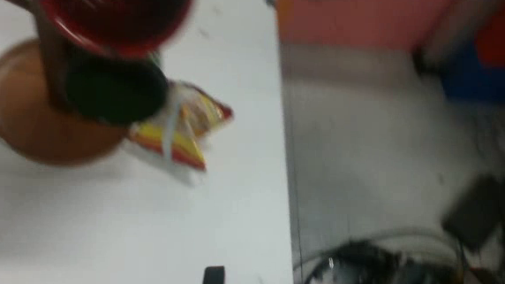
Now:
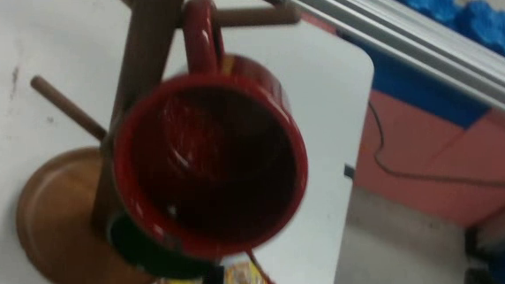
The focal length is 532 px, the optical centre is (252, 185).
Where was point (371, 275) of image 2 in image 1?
[335, 119]
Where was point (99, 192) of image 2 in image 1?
[45, 64]
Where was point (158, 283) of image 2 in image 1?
[129, 138]
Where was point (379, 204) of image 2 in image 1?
[326, 53]
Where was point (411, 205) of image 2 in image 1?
[356, 45]
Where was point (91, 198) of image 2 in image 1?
[44, 83]
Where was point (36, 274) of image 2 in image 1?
[20, 156]
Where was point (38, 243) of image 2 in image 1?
[12, 131]
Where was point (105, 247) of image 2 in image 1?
[71, 120]
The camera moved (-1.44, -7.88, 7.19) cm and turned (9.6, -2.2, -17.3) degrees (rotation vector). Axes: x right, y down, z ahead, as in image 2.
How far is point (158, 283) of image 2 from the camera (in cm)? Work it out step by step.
Match in image 1: (129, 138)
Lens distortion: small
With the camera's turn undone = (129, 138) rotated by (-9.6, 2.2, 17.3) degrees = (157, 195)
Parallax in y = 195 - 283 = -88 px
Pixels from centre = 195 - 185 = 10 px
Depth = (focal length * move down - pixels from centre * move ahead) / parallax = (532 * (-7.88) - 10 * 7.19) / (-88) = (-4192.16 - 71.9) / (-88) = -4264.06 / (-88) = 48.5 cm
